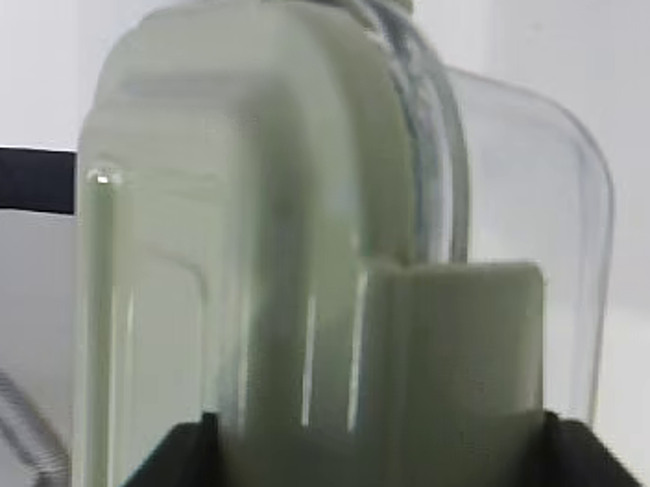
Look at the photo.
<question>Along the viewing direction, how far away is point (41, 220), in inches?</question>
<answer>Looks like 16.3 in.</answer>
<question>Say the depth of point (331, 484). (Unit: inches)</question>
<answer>It's 4.0 in away.</answer>
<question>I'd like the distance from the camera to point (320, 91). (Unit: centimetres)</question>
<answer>Roughly 10.9 cm from the viewpoint.</answer>
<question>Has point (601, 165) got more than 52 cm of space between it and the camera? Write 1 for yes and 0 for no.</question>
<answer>0</answer>
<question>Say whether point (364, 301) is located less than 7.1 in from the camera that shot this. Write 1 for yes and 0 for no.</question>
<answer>1</answer>
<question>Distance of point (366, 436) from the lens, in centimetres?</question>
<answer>Around 9.9 cm.</answer>
